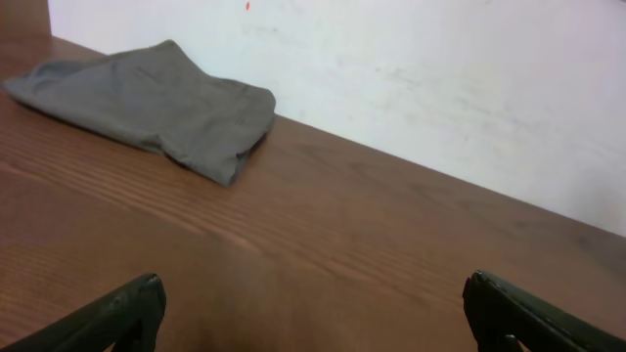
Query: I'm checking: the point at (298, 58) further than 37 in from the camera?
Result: No.
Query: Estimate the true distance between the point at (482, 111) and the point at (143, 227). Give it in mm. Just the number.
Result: 550
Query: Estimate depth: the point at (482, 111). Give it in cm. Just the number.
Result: 55.7
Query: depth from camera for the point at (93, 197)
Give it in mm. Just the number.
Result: 310
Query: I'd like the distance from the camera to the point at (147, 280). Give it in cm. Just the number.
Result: 8.7
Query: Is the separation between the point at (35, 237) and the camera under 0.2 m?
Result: No.
